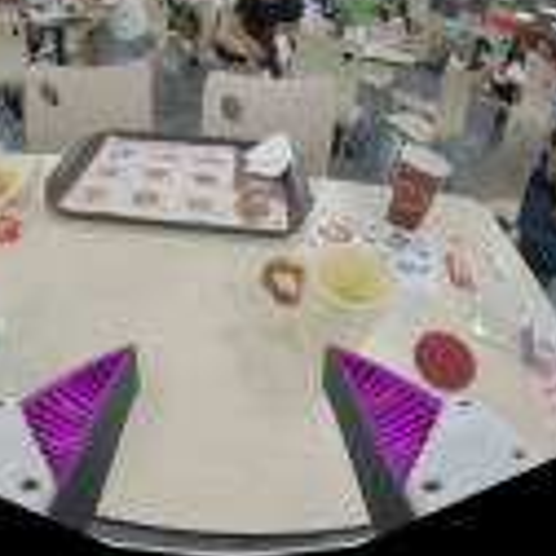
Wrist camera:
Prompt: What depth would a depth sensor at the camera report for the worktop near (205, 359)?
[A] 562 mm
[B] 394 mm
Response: [B]

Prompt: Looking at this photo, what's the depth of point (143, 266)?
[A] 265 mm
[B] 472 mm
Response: [B]

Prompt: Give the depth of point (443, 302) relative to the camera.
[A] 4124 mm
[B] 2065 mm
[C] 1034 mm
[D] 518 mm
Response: [D]

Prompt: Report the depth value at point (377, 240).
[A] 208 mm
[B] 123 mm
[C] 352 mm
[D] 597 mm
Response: [D]

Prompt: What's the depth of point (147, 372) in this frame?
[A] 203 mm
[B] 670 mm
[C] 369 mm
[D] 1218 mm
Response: [C]

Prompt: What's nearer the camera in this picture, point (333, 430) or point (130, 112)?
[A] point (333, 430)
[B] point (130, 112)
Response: [A]

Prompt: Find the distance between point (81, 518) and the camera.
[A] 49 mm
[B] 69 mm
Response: [B]

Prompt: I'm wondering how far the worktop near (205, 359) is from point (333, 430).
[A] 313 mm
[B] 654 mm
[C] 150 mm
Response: [C]

